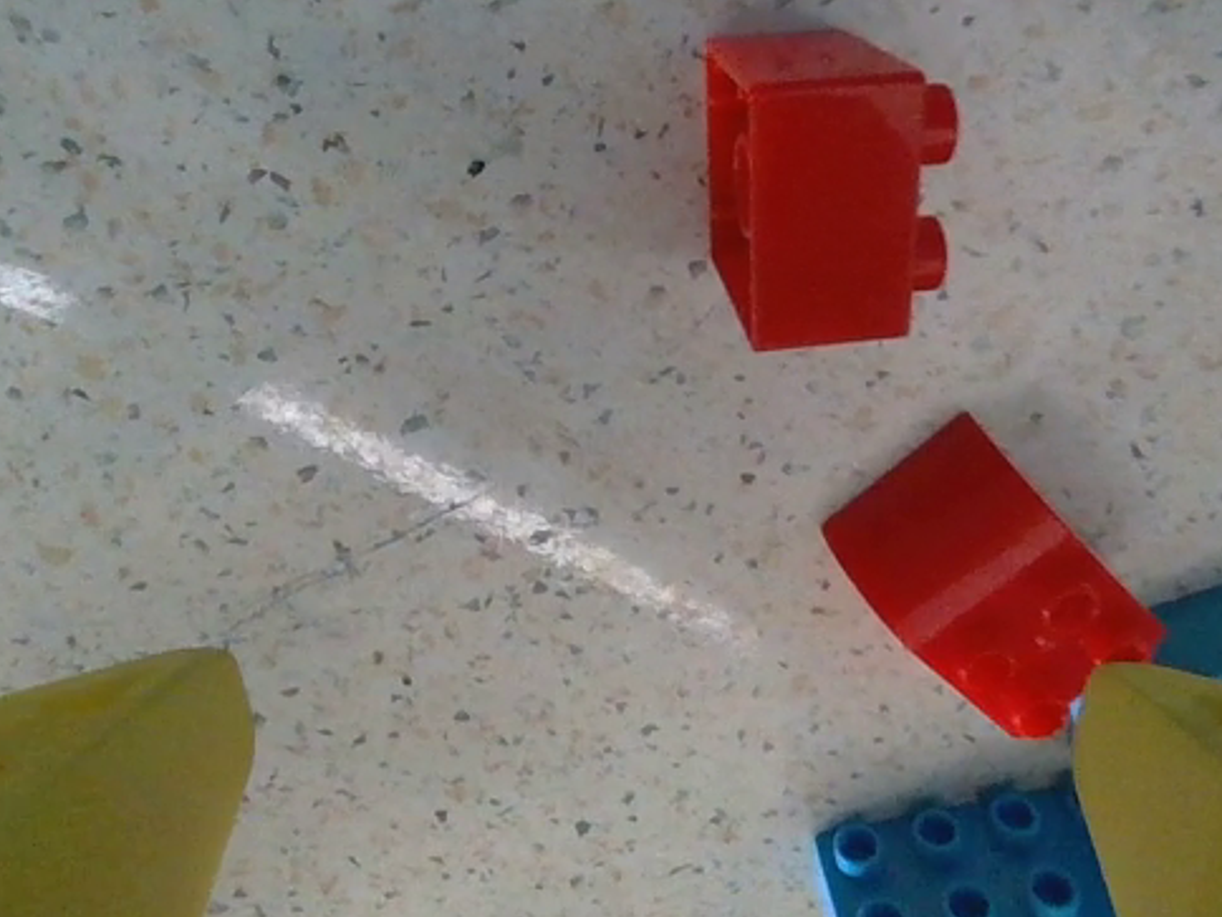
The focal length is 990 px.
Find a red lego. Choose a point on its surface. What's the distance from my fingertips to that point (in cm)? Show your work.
Where the fingertips would meet: at (659, 710), depth ≈ 9.3 cm
Red lego: at (829, 125), depth ≈ 10.6 cm
Forward = object depth - fingertip depth = 10.6 - 9.3 = 1.3 cm
Right of the fingertips ≈ 1.8 cm
Down from the fingertips ≈ -5.8 cm
Distance = √(forward² + right² + down²) = √(1.3² + 1.8² + (-5.8)²) = 6.2 cm
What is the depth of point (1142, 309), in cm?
15.5
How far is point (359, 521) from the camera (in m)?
0.157
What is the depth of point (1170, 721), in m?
0.077
